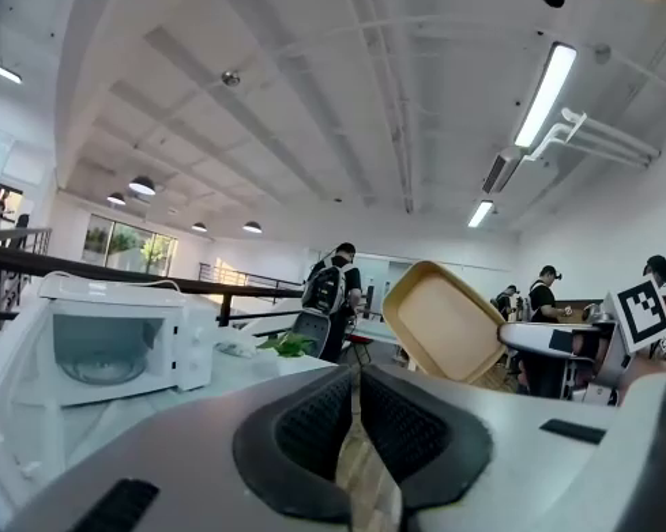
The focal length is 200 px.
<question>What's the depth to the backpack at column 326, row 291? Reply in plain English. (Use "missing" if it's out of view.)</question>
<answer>I'd estimate 1.76 meters.</answer>
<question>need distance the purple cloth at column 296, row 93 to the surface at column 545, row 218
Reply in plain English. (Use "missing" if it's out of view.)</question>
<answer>missing</answer>
